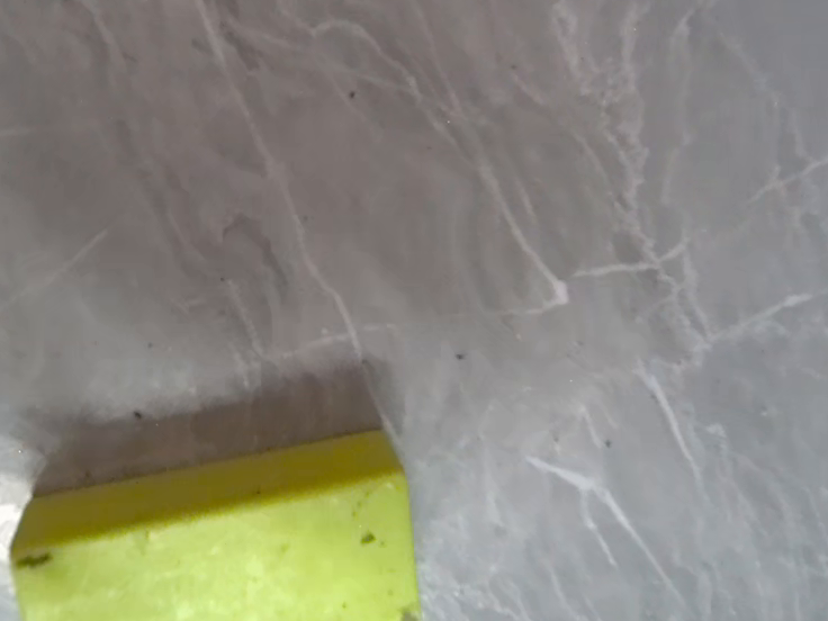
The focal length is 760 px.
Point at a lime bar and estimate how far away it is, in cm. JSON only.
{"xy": [232, 575], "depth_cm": 11.6}
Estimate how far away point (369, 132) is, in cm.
12.0
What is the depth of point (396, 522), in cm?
11.8
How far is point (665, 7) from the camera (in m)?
0.122
